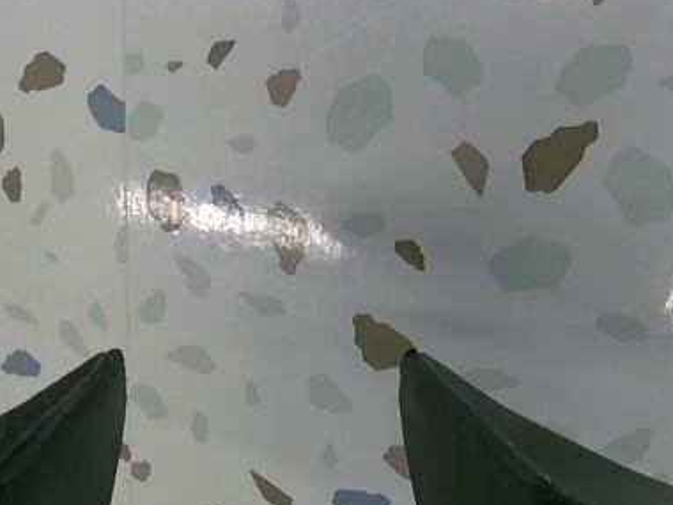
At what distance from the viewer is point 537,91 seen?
170 mm

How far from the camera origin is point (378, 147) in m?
0.186

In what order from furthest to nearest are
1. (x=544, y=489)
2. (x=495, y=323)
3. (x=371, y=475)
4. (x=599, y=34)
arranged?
(x=371, y=475)
(x=495, y=323)
(x=599, y=34)
(x=544, y=489)

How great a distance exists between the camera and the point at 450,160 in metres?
0.181

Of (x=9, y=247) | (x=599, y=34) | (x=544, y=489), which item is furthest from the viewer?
(x=9, y=247)

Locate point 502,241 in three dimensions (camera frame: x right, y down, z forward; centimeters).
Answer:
(4.2, -0.3, 18.3)

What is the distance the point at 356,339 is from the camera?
20.3 centimetres

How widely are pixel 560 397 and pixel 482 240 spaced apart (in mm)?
47

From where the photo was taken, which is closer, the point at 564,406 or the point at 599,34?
the point at 599,34

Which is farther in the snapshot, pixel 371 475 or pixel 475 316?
pixel 371 475

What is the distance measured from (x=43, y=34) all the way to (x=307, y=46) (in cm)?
8.6

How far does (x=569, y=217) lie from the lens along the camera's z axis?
176 millimetres

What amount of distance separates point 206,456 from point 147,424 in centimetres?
2.4

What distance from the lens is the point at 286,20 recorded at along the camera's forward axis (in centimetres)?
18.4

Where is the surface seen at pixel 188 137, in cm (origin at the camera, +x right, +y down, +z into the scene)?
(-4.3, -3.4, 20.2)

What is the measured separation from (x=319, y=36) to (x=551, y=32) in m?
0.056

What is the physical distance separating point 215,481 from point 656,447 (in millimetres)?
137

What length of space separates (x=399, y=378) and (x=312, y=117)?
3.05 inches

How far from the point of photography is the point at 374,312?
0.653 feet

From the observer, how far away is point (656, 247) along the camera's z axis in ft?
0.564

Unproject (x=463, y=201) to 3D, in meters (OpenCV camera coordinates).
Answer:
(0.032, -0.013, 0.183)

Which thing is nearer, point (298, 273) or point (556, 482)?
point (556, 482)

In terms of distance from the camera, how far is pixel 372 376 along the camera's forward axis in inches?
8.07
